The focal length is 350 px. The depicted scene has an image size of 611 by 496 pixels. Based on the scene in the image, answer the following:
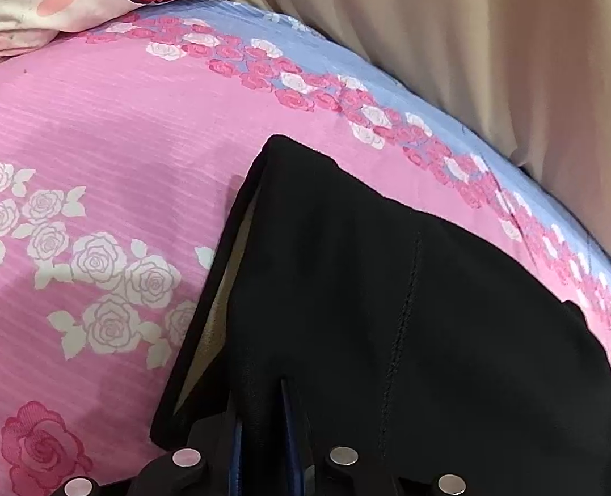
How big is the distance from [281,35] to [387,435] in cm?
42.0

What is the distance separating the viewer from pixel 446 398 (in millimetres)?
160

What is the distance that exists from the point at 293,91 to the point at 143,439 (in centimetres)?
28.9

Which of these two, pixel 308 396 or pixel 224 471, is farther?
pixel 308 396

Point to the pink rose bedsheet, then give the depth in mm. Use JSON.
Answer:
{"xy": [32, 176], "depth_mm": 138}

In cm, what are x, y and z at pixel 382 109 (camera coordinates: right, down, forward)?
(8.5, -15.2, 35.7)

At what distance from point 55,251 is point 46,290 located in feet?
0.06

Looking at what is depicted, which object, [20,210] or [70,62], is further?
[70,62]

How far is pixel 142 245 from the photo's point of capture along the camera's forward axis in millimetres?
145

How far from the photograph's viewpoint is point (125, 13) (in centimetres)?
29.0

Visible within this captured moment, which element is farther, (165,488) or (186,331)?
(186,331)

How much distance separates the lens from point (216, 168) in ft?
0.63

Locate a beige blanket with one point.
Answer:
(514, 35)

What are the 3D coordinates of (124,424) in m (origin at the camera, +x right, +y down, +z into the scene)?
(-0.063, 0.061, 0.100)

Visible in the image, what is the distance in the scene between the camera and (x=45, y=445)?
0.08 meters

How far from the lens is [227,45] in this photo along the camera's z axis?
305mm

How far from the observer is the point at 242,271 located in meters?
0.14

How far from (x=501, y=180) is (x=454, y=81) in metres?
0.14

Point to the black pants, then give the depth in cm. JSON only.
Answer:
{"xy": [401, 318], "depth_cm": 16.6}

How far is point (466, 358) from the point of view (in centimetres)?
17.3
